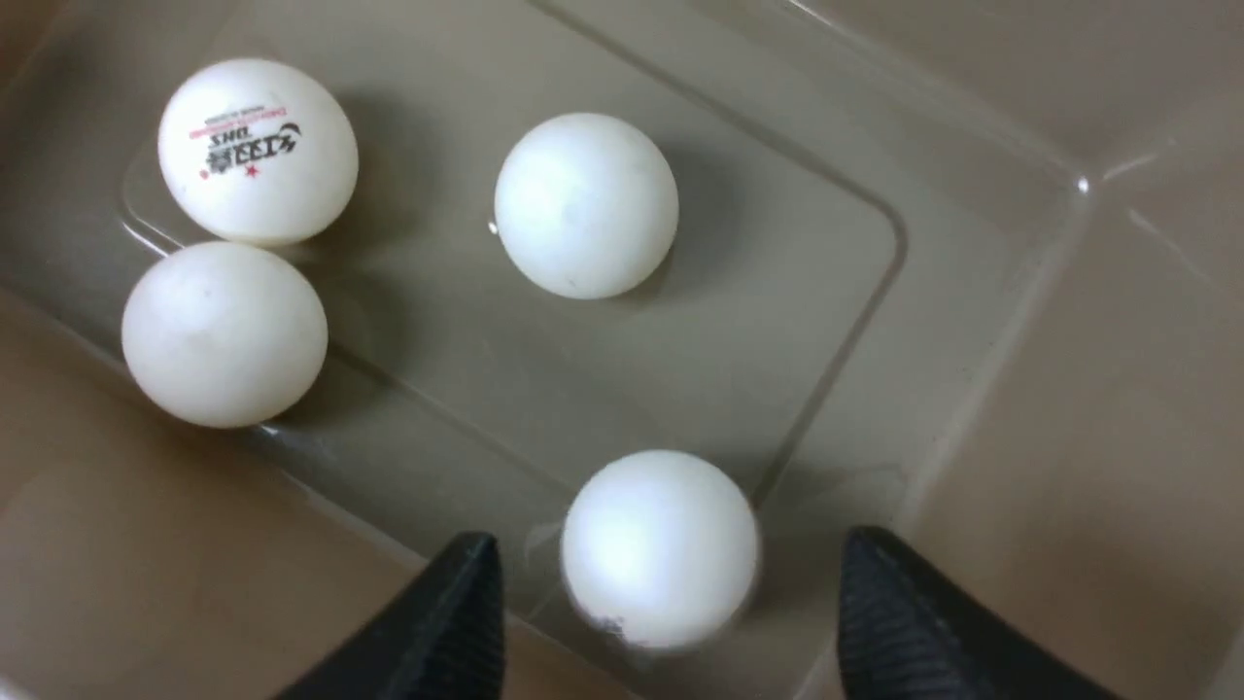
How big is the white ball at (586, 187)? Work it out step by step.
Real span ~ 3.9 cm
Edges: (586, 114), (586, 298)
Span in the image = 298 - 114 = 184 px
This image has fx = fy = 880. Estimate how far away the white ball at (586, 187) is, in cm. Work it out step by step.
Depth = focal length * real span / span in the image = 880 * 3.9 / 184 = 18.7 cm
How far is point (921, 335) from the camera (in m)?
0.21
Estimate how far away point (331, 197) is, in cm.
18.7
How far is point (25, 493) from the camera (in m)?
0.15
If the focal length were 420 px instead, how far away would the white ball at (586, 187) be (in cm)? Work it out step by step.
Depth = focal length * real span / span in the image = 420 * 3.9 / 184 = 8.9 cm
